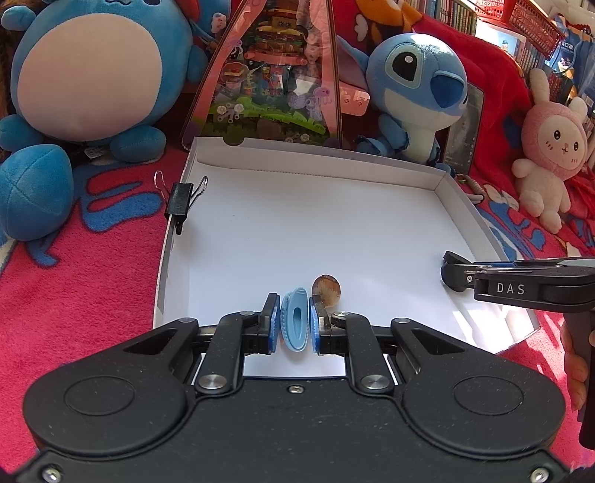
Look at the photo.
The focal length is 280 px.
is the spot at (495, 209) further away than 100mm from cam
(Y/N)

Y

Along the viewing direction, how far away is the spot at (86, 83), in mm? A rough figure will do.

roughly 155mm

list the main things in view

A black gripper, a white tray, a light-blue oval item, a round brownish piece, a black binder clip, plush toys, a colorful toy box, a red blanket, and a hand holding a black device marked DAS.

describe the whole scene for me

A black gripper reaches over a shallow white box lid or tray lying on a red blanket with blue patterns, with a small light-blue oval item between its jaws and a round brownish piece just behind. Plush toys and a colorful toy box sit around the back, and a hand holds another black device marked DAS at the right.

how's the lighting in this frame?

It's bright, with strong light on the right side and lighter patches on the white surface.

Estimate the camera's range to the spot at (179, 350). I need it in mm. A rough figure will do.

roughly 73mm

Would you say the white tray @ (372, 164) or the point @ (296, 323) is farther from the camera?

the white tray

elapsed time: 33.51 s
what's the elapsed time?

33.51 s

